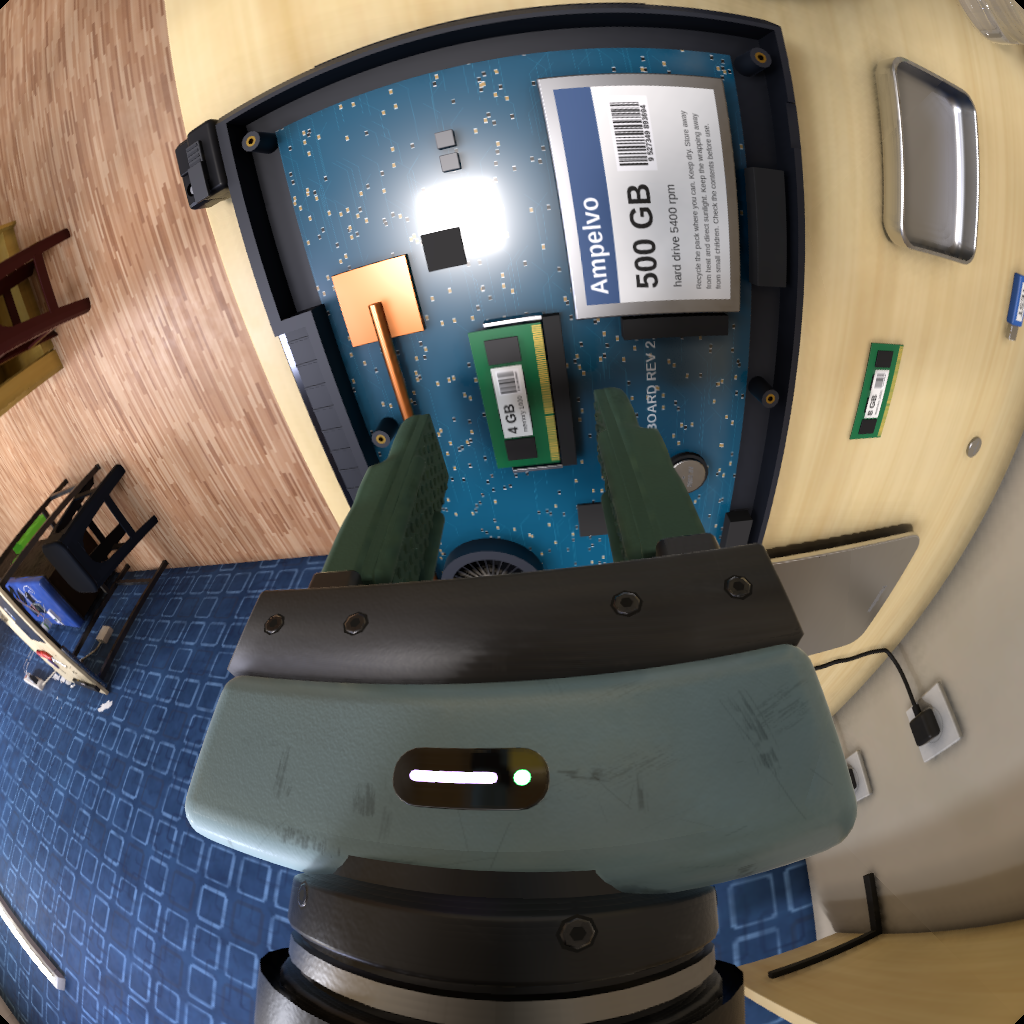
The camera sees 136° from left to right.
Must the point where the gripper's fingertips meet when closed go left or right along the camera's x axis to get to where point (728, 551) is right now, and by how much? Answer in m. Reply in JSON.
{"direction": "right", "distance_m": 0.034}

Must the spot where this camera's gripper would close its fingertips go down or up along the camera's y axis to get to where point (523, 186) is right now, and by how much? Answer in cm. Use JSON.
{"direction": "up", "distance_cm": 9.5}

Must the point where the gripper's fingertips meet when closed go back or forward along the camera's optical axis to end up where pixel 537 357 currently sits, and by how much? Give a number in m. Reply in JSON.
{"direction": "forward", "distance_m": 0.020}

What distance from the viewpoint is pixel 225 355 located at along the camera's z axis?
1.035 metres

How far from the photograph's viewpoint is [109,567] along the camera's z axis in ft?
3.943

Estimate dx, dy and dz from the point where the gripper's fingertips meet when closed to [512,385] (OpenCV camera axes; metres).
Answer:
(-0.001, -0.026, 0.027)

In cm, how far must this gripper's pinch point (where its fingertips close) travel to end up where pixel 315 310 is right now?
10.2

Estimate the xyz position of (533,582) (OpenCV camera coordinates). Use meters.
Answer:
(0.003, 0.011, 0.067)

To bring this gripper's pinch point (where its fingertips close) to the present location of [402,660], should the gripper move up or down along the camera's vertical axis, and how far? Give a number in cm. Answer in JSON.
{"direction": "down", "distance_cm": 4.9}

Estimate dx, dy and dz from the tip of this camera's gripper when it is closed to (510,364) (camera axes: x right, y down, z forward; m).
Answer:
(-0.002, -0.034, 0.023)

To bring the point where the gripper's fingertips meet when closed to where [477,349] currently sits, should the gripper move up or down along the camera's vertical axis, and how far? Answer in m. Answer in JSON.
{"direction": "up", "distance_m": 0.040}

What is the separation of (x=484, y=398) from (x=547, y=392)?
2.8 cm

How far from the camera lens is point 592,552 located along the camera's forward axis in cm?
24.6

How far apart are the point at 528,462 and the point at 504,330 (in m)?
0.065

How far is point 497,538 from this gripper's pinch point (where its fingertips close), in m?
0.102

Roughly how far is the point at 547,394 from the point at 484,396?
0.090 ft

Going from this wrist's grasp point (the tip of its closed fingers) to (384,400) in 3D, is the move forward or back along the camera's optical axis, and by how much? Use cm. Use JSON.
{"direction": "forward", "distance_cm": 4.2}

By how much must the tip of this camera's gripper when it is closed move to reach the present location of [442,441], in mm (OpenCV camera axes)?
(-35, -7, 55)

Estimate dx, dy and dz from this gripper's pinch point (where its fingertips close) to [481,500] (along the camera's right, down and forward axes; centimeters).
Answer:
(-1.8, 2.1, 7.6)

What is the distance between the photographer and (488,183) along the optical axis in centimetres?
13.1
